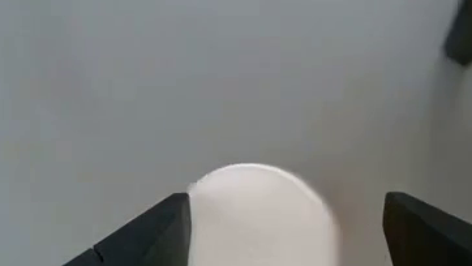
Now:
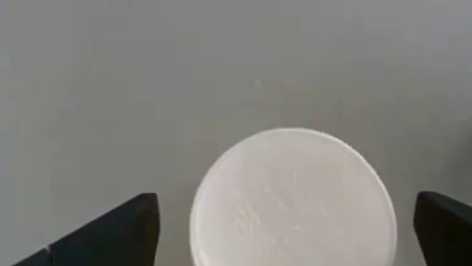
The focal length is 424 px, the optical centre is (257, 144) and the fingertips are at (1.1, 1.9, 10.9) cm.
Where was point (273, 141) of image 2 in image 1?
[218, 180]
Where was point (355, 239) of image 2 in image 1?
[301, 256]
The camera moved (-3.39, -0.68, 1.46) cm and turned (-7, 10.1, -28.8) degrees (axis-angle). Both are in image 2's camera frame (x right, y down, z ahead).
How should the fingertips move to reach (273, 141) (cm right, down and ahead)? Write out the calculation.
Same point in image 1: (218, 180)
Lens distortion: small
With the camera's turn undone = (218, 180) rotated by (7, -10.1, 28.8) degrees = (144, 88)
Disparity in x = 144 - 273 = -129 px
Pixels from centre = 144 - 257 = -113 px
Depth = (focal length · move right - pixels from centre · move ahead) / disparity = (424 · (-3.39) - (-113) · 1.46) / (-129) = (-1437.36 - (-164.98)) / (-129) = -1272.38 / (-129) = 9.9 cm
Right of the camera = (x - centre x) · depth / focal length = (273 - 257) · 9.9 / 424 = 0.4 cm
Down from the camera = (y - centre y) · depth / focal length = (141 - 144) · 9.9 / 424 = -0.1 cm
From the fingertips = (right, down, depth) - fingertips = (0.4, -0.1, 9.9) - (1.1, 1.9, 10.9) = (-0.7, -2.0, -1.0) cm
Would closing now pinch that exact spot? no
